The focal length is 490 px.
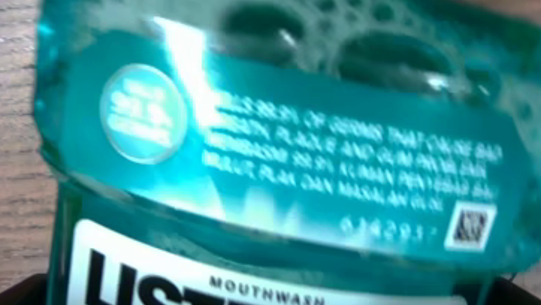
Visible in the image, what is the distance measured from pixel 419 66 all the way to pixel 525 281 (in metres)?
0.063

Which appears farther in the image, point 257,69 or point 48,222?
point 48,222

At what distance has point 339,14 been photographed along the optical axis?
0.062 m

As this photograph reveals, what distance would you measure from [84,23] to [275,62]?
1.03 inches

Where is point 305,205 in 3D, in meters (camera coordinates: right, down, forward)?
(0.005, 0.007, 0.064)

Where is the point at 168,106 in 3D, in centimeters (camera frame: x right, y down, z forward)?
(-1.3, -0.6, 6.2)

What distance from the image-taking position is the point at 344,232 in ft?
0.212

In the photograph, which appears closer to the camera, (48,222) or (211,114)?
(211,114)

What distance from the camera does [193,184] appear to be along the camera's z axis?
0.064 meters

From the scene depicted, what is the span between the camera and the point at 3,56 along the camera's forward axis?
0.097m

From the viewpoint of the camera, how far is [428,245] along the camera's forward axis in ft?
0.218

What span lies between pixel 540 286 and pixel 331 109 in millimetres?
70

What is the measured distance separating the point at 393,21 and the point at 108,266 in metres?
0.052

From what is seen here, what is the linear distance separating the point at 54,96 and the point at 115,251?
0.077 feet

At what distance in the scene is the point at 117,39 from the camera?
0.062 metres

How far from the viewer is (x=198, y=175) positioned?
63 mm

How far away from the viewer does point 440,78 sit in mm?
62

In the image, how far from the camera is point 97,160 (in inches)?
2.56

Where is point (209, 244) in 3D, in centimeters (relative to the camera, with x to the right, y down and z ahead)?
(-0.8, 1.2, 6.6)
